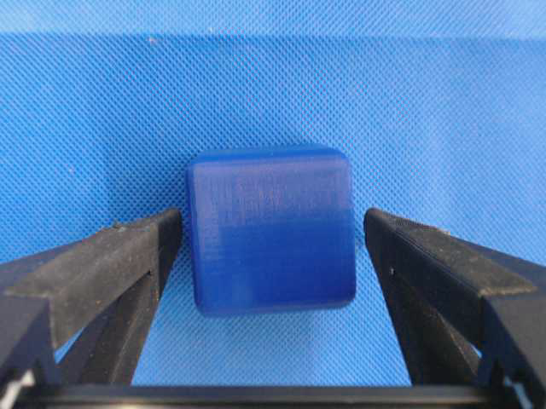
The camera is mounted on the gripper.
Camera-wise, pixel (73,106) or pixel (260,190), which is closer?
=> pixel (260,190)
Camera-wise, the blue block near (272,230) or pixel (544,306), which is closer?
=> pixel (544,306)
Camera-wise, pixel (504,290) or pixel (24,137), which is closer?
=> pixel (504,290)
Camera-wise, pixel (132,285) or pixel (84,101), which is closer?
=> pixel (132,285)
